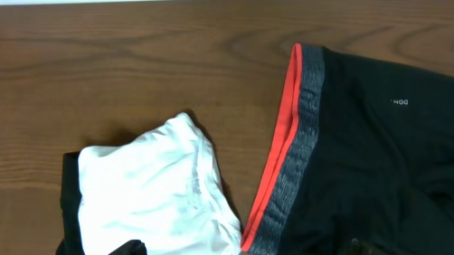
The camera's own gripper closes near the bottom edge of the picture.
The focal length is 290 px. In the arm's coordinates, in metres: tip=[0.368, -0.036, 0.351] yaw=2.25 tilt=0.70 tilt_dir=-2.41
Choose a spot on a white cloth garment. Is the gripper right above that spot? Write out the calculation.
White cloth garment: at (153, 201)
Spot straight below the gripper: (255, 231)
Gap right in the image ≈ -0.137 m
Gap up in the image ≈ 0.037 m
Image right, in the arm's axes = (cos(yaw), sin(yaw)) = (cos(2.25), sin(2.25)) = (-0.628, 0.778)
Image up, in the arm's axes = (-sin(yaw), cos(yaw)) = (-0.778, -0.628)
Move = gap right × image right + gap up × image up = -0.137 × (-0.628, 0.778) + 0.037 × (-0.778, -0.628) = (0.057, -0.130) m
New position = tip + move = (0.368, -0.036) + (0.057, -0.130) = (0.425, -0.166) m
Length of the move = √(0.057² + (-0.130)²) = 0.142 m
Lined up (within 0.02 m)? 0.142 ≥ 0.02, so no
